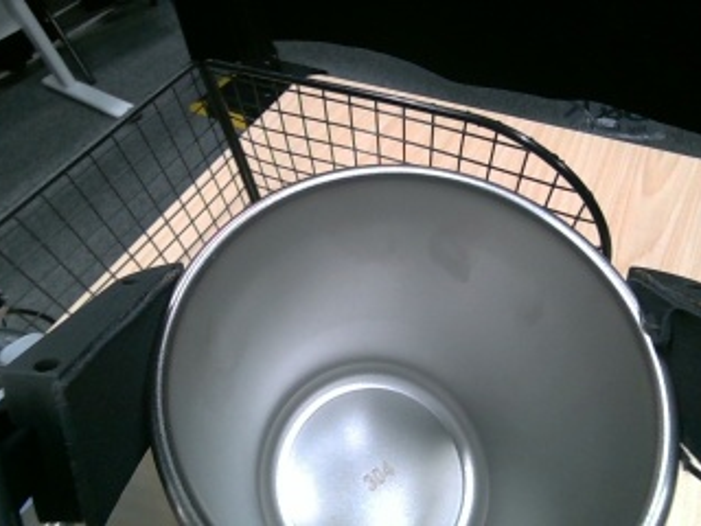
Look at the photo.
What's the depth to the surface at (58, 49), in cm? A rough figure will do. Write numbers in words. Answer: two hundred one centimetres
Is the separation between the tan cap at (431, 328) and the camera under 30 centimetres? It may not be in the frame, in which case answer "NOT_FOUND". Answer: NOT_FOUND
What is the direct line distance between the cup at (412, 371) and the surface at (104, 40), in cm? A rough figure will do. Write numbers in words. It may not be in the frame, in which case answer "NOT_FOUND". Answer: two hundred forty-five centimetres
